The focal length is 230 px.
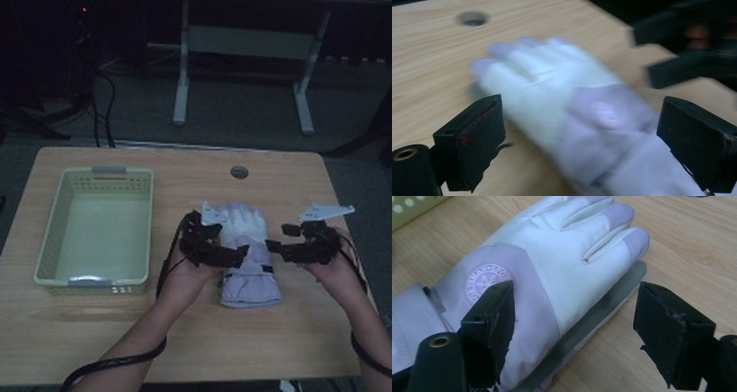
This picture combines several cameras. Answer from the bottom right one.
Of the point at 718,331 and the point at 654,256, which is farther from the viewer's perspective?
the point at 654,256

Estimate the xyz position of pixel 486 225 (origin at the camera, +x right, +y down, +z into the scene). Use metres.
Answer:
(-0.093, -0.081, 0.268)

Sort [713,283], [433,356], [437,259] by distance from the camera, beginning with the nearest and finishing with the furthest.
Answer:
[433,356]
[713,283]
[437,259]

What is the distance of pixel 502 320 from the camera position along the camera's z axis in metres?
0.083

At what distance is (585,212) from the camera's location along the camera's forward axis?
17.7 cm

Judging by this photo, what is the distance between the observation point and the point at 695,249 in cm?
24.3

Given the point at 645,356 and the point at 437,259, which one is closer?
the point at 645,356

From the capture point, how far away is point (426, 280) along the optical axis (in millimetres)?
230

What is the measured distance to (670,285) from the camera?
22.0cm

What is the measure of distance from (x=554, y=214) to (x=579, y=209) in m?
0.022

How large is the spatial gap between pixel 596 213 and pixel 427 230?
0.210 metres

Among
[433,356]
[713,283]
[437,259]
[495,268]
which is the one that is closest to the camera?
[433,356]

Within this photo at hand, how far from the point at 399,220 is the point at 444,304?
197mm

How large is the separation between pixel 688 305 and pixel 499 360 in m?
0.067

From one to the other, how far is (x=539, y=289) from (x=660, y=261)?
0.150 metres

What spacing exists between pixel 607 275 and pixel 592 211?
0.061m

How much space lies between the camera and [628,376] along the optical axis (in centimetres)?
17.9

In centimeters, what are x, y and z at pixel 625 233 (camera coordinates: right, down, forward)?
(4.4, -4.4, 16.9)

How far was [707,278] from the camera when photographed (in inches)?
8.84

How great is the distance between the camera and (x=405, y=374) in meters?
0.069

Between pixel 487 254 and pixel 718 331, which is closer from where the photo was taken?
pixel 487 254

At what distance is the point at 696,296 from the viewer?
214 millimetres

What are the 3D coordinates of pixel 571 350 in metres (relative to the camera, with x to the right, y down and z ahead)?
(0.005, 0.044, 0.182)
